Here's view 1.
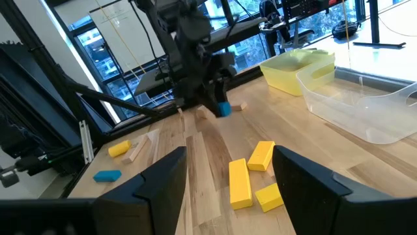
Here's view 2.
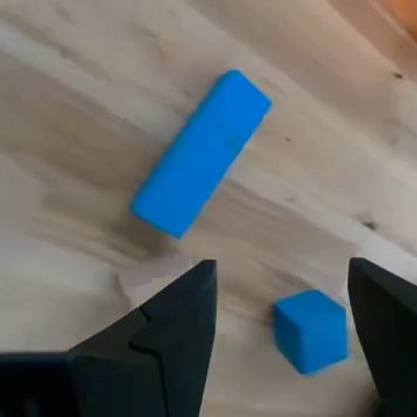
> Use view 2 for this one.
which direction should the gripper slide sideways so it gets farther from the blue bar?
right
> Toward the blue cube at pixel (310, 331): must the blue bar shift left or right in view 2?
right
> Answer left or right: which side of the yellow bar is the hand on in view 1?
left
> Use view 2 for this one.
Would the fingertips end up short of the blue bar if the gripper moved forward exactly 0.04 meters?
yes
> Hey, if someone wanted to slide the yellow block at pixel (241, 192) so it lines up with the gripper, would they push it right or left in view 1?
left
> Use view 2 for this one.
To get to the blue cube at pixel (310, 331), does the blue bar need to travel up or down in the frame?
down
